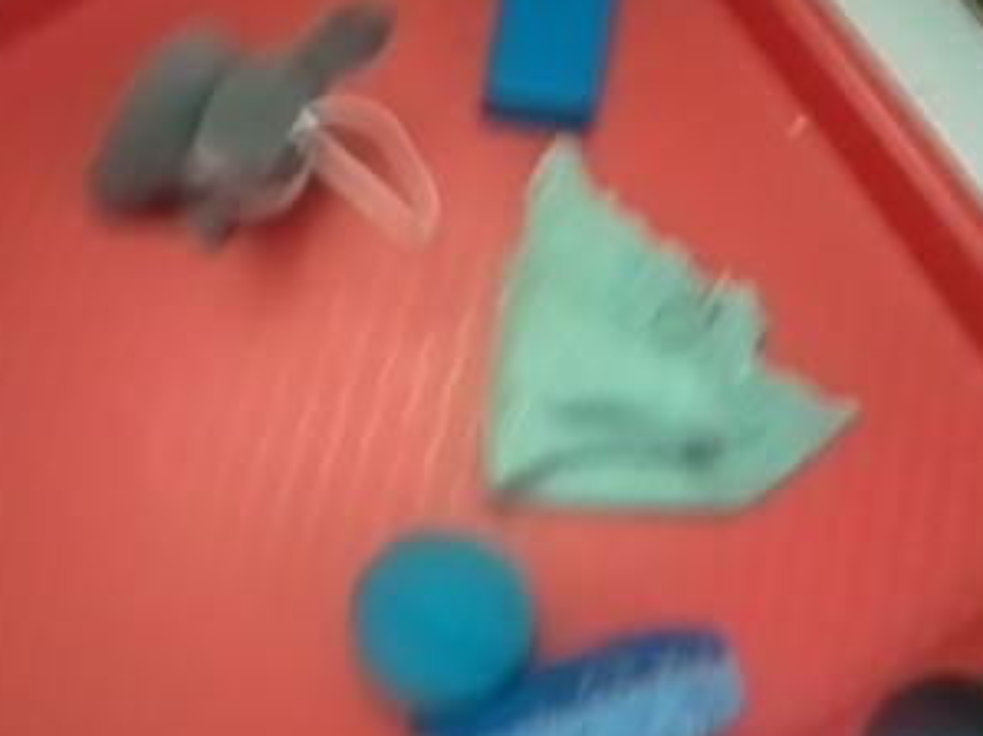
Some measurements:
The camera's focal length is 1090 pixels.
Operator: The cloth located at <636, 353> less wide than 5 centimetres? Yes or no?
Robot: no
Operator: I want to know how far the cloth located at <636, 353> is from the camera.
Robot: ~26.0 centimetres
